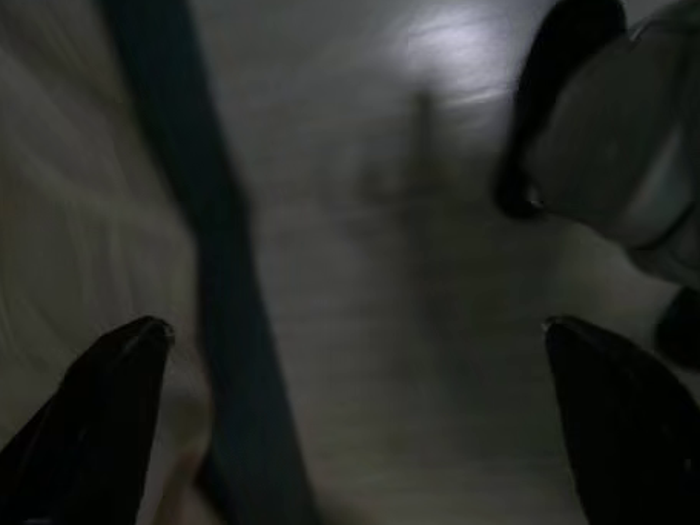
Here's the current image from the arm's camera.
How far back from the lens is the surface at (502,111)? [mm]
572 mm.
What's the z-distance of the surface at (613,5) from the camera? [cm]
53 cm.
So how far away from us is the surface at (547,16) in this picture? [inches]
21 in.
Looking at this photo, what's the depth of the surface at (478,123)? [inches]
23 in.
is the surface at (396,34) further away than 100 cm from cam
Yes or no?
No.
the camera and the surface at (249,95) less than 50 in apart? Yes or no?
Yes.
